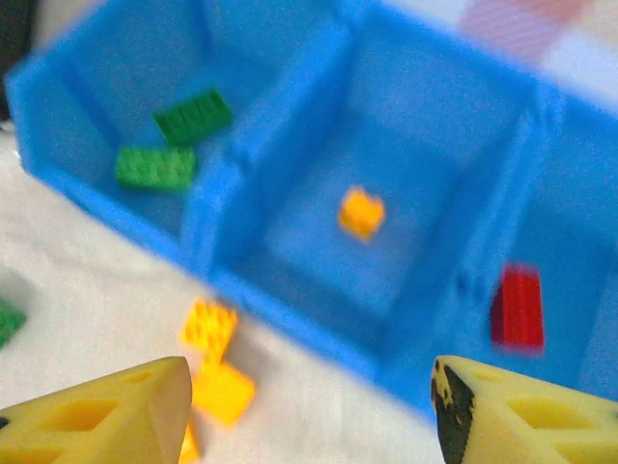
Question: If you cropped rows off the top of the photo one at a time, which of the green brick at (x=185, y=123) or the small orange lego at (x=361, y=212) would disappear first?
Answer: the green brick

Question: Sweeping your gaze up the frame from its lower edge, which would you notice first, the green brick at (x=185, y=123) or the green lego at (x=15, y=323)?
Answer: the green lego

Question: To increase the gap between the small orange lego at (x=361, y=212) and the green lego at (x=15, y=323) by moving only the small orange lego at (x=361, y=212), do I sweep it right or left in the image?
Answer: right

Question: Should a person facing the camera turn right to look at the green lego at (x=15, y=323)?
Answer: yes

